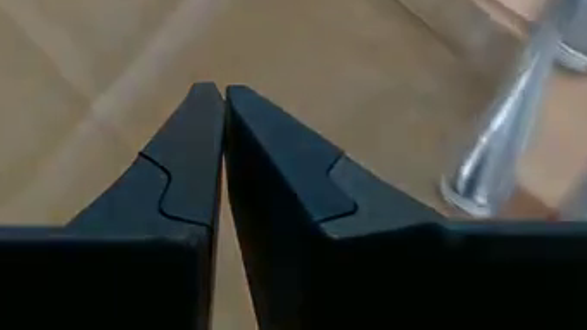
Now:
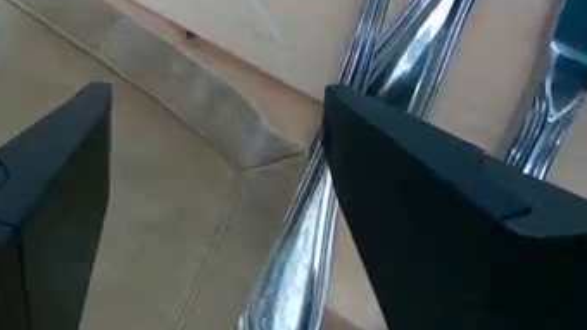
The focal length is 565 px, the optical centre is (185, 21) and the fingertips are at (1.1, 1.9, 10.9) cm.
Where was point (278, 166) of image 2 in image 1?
[494, 54]
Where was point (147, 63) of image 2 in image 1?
out of view
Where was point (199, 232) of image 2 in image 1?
[418, 98]
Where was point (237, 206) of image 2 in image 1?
[454, 84]
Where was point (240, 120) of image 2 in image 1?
[464, 20]
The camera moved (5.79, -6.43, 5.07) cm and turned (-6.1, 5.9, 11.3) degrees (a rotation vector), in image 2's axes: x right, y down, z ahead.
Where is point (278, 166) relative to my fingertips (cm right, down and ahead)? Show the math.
Match in image 1: (494, 54)
Lens distortion: small
Without the rotation = (494, 54) rotated by (6.1, -5.9, -11.3) degrees = (418, -59)
Disparity in y = -59 - 166 = -225 px
Pixels from centre = -59 - 21 = -80 px
Depth = (focal length * move down - pixels from centre * move ahead) / disparity = (565 * (-6.43) - (-80) * 5.07) / (-225) = (-3632.95 - (-405.6)) / (-225) = -3227.35 / (-225) = 14.3 cm
Right of the camera = (x - centre x) * depth / focal length = (278 - 185) * 14.3 / 565 = 2.4 cm
Down from the camera = (y - centre y) * depth / focal length = (166 - 21) * 14.3 / 565 = 3.7 cm
From the fingertips = (right, down, depth) - fingertips = (2.4, 3.7, 14.3) - (1.1, 1.9, 10.9) = (1.3, 1.8, 3.4) cm
If I closed now, would that point be between the fingertips? no
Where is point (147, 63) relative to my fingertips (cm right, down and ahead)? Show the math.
Match in image 1: out of view, so can't triangulate
Estimated depth: about 15.9 cm
Right of the camera = (x - centre x) * depth / focal length = (147 - 185) * 15.9 / 565 = -1.1 cm
Down from the camera = (y - centre y) * depth / focal length = (63 - 21) * 15.9 / 565 = 1.2 cm
From the fingertips = (right, down, depth) - fingertips = (-1.1, 1.2, 15.9) - (1.1, 1.9, 10.9) = (-2.2, -0.7, 5.0) cm
If I closed now, would that point be between the fingertips? no
